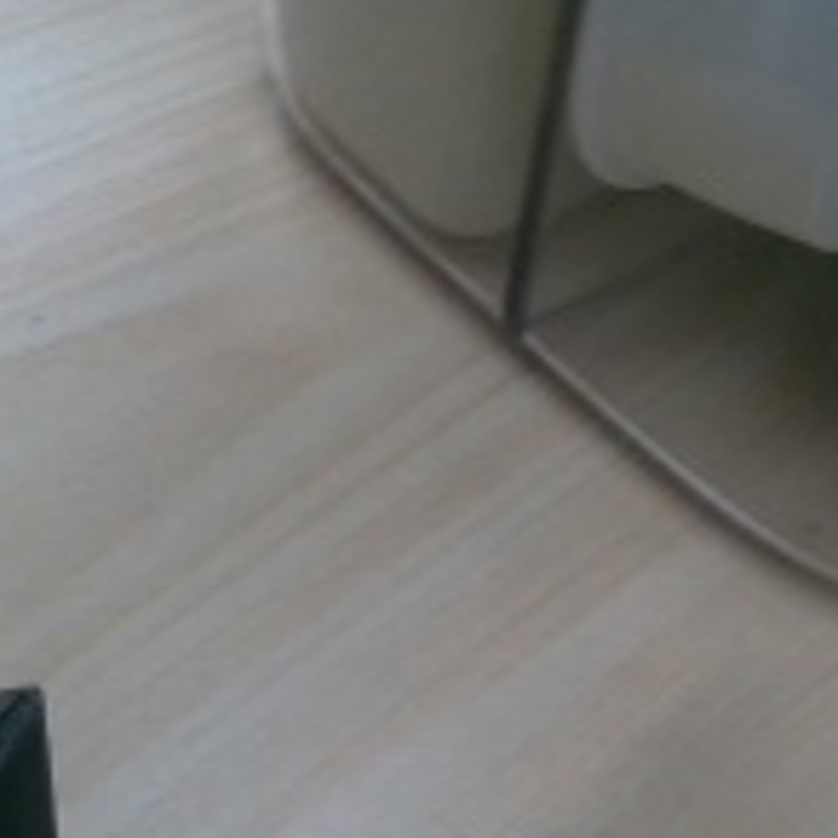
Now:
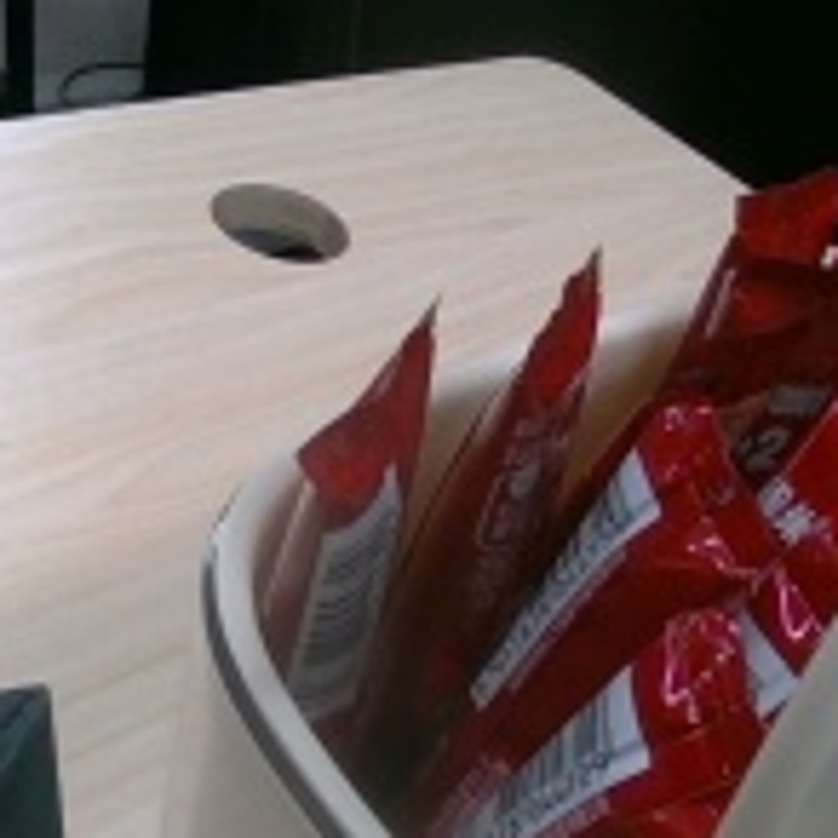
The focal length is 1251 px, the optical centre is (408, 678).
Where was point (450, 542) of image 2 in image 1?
out of view
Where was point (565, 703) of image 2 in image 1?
out of view
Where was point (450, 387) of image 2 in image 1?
out of view
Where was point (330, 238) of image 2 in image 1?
out of view
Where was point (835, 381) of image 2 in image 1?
out of view
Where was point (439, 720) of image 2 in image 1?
out of view
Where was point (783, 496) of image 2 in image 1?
out of view
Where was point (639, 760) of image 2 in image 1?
out of view
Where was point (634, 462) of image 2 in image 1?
out of view
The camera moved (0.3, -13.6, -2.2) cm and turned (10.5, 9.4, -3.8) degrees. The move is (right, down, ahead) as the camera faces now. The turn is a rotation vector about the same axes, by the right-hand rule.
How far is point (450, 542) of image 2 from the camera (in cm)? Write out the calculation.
Match in image 1: out of view, so can't triangulate
Depth ≈ 14.2 cm
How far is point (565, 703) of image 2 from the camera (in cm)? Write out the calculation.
Match in image 1: out of view, so can't triangulate
Depth ≈ 13.7 cm
